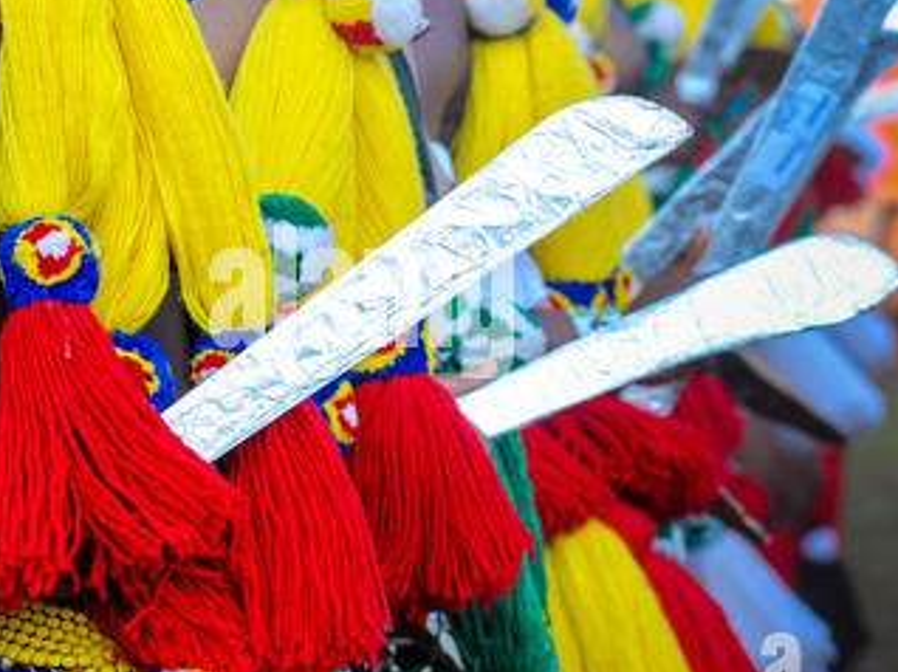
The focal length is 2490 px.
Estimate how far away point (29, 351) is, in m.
1.449
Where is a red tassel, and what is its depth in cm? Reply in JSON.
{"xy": [74, 475], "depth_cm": 145.1}
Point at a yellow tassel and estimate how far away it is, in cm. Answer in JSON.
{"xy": [190, 142], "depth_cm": 154.9}
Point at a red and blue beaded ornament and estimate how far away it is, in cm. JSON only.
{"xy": [374, 4], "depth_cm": 172.2}
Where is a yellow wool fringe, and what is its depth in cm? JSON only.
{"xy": [521, 108], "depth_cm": 206.7}
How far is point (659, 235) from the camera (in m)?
2.209
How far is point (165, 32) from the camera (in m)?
1.533
